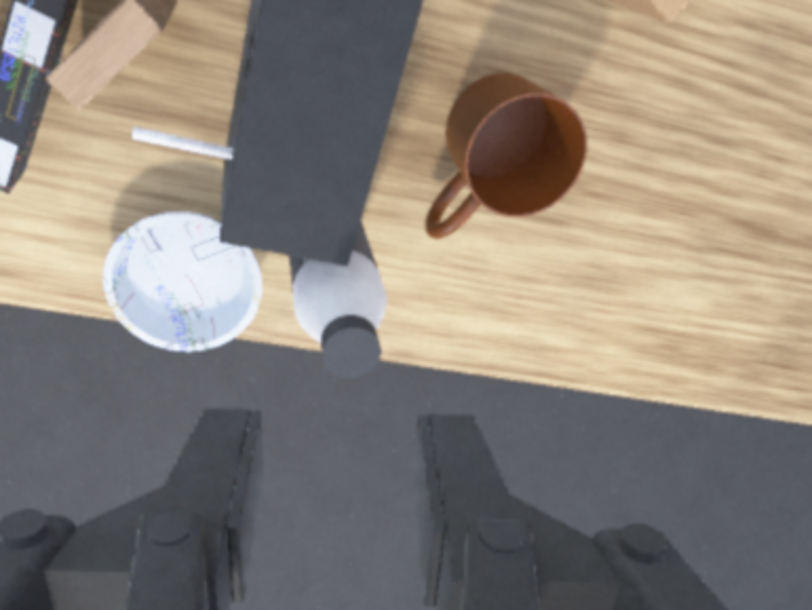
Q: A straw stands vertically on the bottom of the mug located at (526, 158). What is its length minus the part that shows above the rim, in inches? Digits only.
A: 2.4
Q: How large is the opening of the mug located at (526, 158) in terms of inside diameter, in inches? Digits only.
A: 2.8
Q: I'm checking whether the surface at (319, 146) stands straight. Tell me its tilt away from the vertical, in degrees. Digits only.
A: 90
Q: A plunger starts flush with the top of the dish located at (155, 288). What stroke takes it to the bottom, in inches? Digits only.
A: 0.8
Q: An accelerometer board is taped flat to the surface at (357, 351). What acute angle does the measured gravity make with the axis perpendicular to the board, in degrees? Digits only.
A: 0
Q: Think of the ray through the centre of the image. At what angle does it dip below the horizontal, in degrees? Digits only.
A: 58
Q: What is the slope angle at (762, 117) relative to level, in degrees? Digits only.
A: 0
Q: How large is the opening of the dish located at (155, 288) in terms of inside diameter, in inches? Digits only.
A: 3.6
